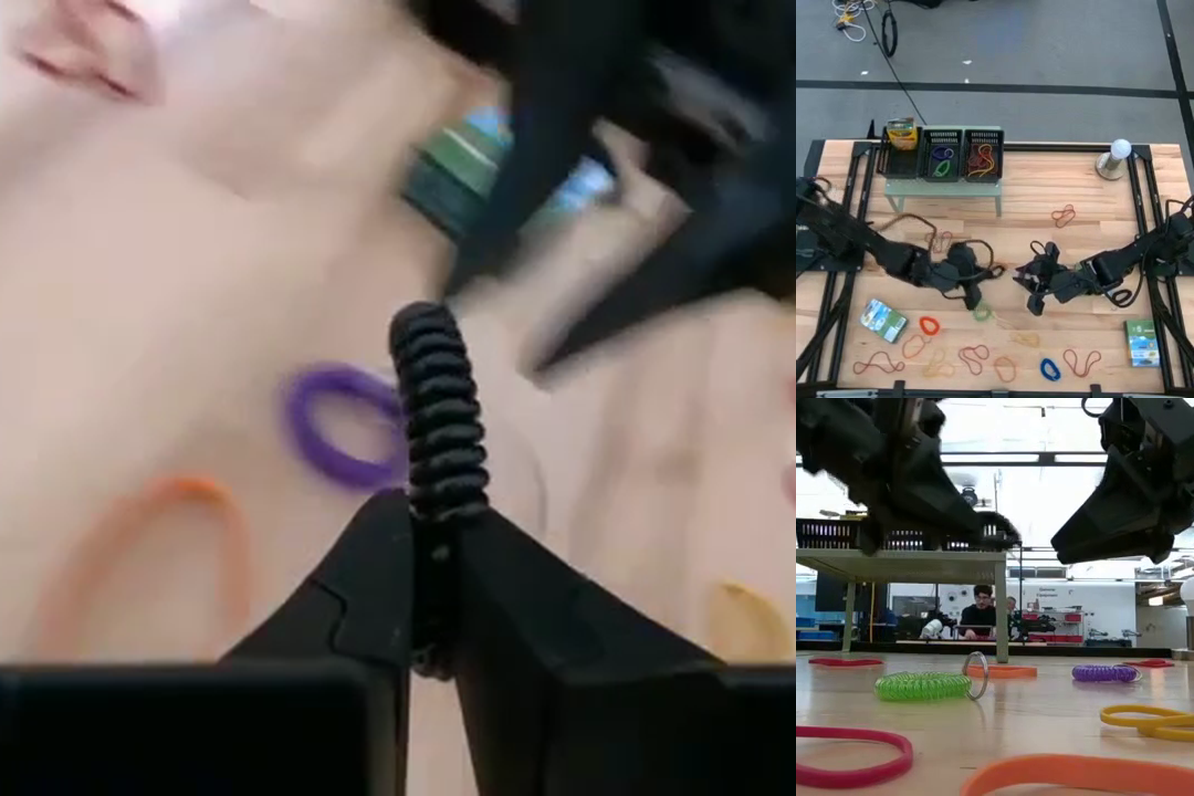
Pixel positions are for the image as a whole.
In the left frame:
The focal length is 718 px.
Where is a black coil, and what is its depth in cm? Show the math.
Position in the image: (439, 420)
Edges: (405, 417), (478, 408)
Size in the image = √((478 − 405)² + (417 − 408)²) = 74 px
Actual size ≈ 1.0 cm
Distance = focal length × actual size ÷ size in the image = 718 × 1.0 ÷ 74 = 9.7 cm
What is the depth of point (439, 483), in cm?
9.6
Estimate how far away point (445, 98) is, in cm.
42.2
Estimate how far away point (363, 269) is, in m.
0.310
